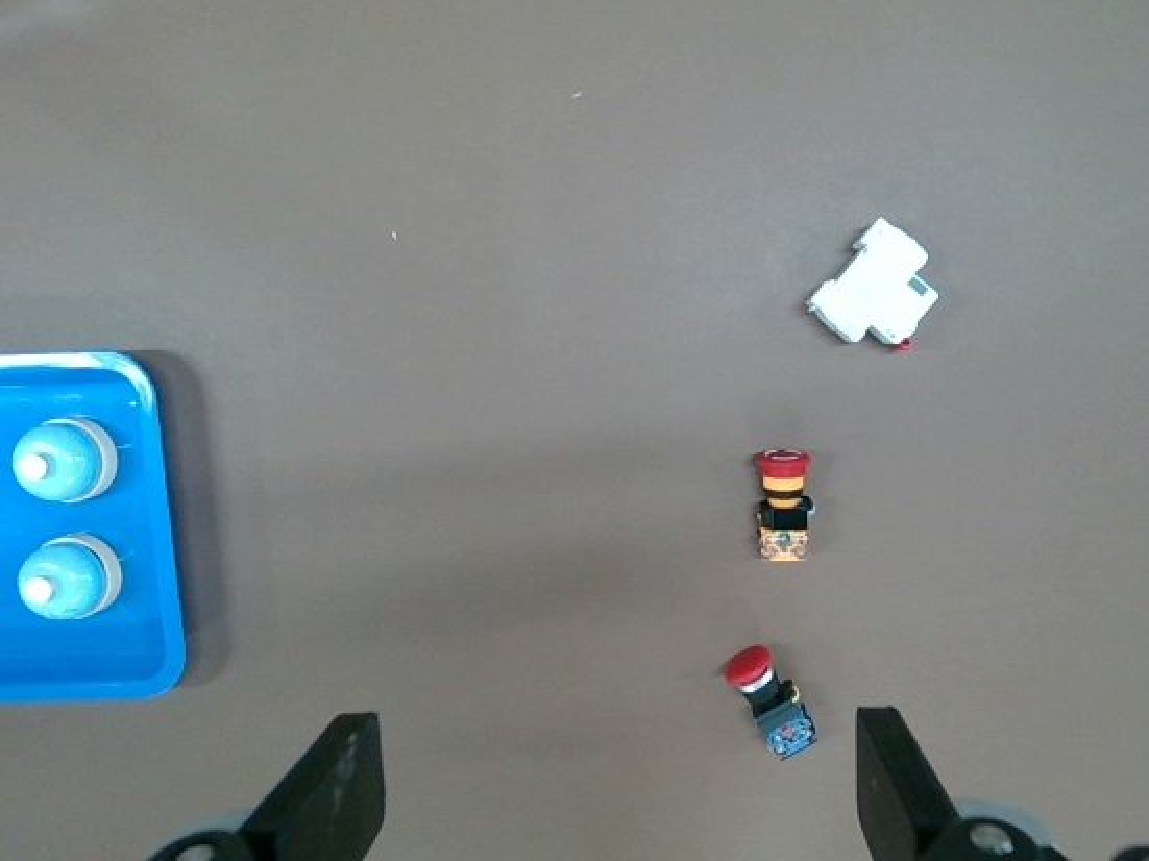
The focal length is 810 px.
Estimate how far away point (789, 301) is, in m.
0.582
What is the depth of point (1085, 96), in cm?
55.7
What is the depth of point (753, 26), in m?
0.561
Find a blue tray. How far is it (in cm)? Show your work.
Location: (121, 651)
Edge pixels: (92, 353), (92, 697)
Apparent size = 697 − 353 = 344 px
Actual size ≈ 26.4 cm
Distance from the camera = focal length × actual size ÷ apparent size = 810 × 26.4 ÷ 344 = 62.2 cm
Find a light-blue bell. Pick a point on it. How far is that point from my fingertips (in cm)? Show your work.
Where the fingertips would meet: at (619, 724), depth ≈ 16.4 cm
Light-blue bell: at (63, 457), depth ≈ 57.9 cm
Ahead = object depth − fingertip depth = 57.9 − 16.4 = 41.5 cm
Right of the fingertips ≈ -43.1 cm
Down from the fingertips ≈ -4.0 cm
Straight-line distance = √(ahead² + right² + down²) = √(41.5² + (-43.1)² + (-4.0)²) = 60.0 cm
